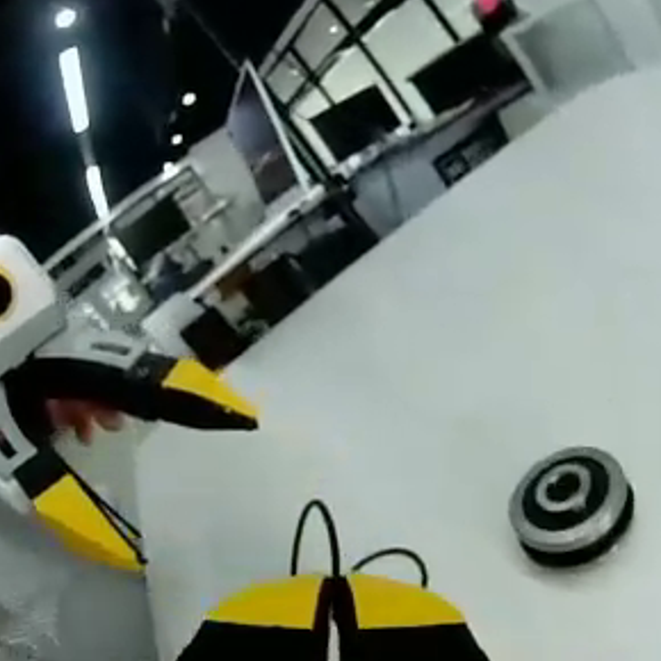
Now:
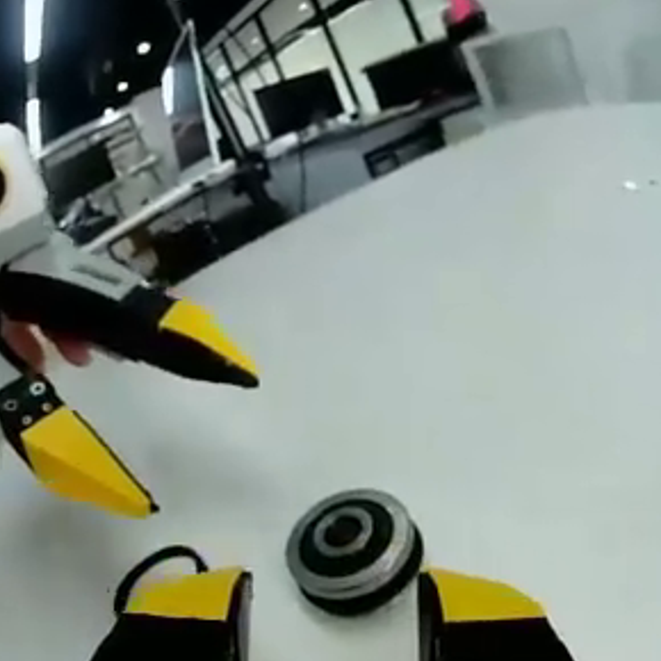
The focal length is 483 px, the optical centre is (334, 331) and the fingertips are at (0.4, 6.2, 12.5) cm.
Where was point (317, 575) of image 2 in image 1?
[538, 537]
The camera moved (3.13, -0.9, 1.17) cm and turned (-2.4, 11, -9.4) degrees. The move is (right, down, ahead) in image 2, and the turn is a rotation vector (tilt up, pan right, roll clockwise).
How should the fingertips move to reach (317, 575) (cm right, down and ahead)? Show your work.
Match in image 1: (538, 537)
Lens distortion: too large to triangulate
Depth by eye ≈ 13.2 cm
Right of the camera ≈ -0.5 cm
Down from the camera ≈ 7.3 cm
Offset = (right, down, depth) − fingertips = (-0.5, 7.3, 13.2) − (0.4, 6.2, 12.5) = (-0.9, 1.1, 0.7) cm
Would closing now pinch that exact spot? maybe
